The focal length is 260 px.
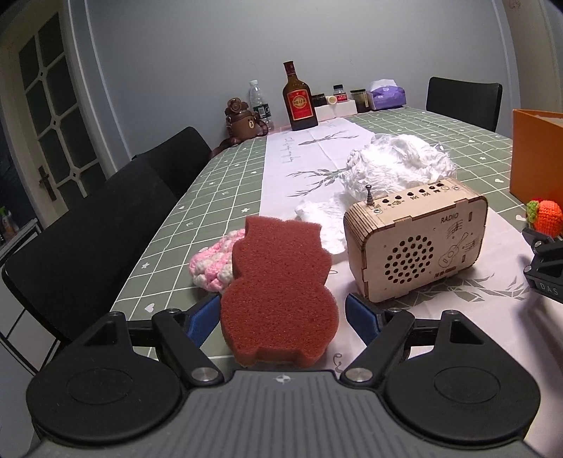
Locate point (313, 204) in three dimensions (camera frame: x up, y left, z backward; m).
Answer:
(0.040, -0.039, -0.336)

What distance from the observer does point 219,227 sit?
384 millimetres

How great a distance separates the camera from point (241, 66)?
891mm

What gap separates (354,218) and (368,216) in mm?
12

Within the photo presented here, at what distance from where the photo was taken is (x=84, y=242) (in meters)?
0.307

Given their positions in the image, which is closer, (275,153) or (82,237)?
(82,237)

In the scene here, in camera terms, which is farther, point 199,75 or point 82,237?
point 199,75

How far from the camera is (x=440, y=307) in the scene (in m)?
0.172

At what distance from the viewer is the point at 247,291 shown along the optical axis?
162 mm

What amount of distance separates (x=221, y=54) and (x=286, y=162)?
0.686m

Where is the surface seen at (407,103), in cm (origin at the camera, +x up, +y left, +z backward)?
(59.0, -56.0, -97.7)

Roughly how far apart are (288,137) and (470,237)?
71.2 cm

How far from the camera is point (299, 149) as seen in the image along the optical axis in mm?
647

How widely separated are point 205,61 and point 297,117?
1.541ft

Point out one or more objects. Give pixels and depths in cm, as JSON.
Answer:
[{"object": "counter", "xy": [196, 197], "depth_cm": 53.0}, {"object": "sponge", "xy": [278, 296], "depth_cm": 16.0}]

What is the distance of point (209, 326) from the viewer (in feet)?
0.409

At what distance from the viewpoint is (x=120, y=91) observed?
0.892m

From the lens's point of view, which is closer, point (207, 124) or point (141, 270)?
point (141, 270)
